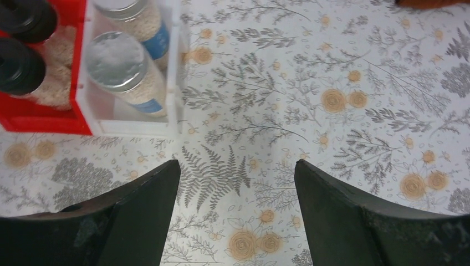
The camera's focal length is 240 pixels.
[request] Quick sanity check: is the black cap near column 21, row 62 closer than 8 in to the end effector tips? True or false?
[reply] False
